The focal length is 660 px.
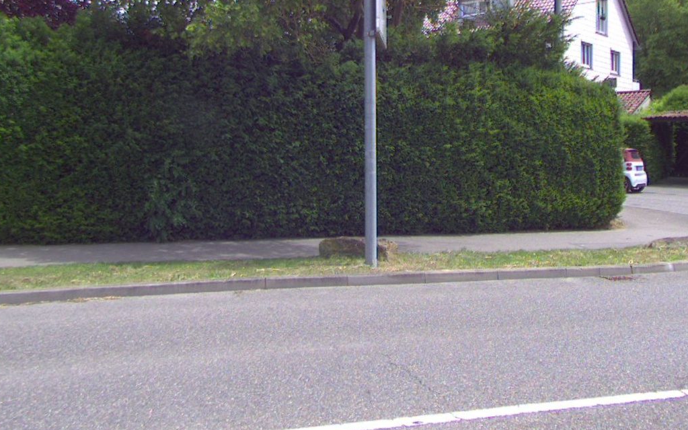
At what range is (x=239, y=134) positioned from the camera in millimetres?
11758

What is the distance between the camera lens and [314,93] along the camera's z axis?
1217 cm

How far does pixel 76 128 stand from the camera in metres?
11.1

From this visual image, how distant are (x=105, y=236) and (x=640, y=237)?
9117 mm

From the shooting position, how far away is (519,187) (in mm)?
13318

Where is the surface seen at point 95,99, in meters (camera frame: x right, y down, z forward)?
(-4.27, -1.90, 11.15)

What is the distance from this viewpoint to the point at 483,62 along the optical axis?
521 inches

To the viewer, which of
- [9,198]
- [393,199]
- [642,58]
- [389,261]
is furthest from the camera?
[642,58]

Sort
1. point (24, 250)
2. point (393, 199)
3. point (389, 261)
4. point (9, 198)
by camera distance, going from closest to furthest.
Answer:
1. point (389, 261)
2. point (24, 250)
3. point (9, 198)
4. point (393, 199)

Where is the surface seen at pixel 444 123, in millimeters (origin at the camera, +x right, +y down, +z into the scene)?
(1950, -1709, 12740)

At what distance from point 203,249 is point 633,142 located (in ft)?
68.2

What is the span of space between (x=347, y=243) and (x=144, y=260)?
9.30 ft

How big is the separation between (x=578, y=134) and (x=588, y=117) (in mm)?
429

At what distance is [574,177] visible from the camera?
13.6 metres

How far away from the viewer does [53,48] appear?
36.4 feet

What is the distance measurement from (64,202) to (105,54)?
2548 mm

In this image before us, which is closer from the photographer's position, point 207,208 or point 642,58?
point 207,208

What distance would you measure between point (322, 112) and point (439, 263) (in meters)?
4.49

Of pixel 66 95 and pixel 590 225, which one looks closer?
pixel 66 95

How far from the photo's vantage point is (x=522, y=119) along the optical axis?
1322 centimetres

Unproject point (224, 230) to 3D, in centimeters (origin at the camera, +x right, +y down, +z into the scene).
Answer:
(-218, 26, 1205)

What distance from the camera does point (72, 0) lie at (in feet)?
42.5

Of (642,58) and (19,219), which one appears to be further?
(642,58)
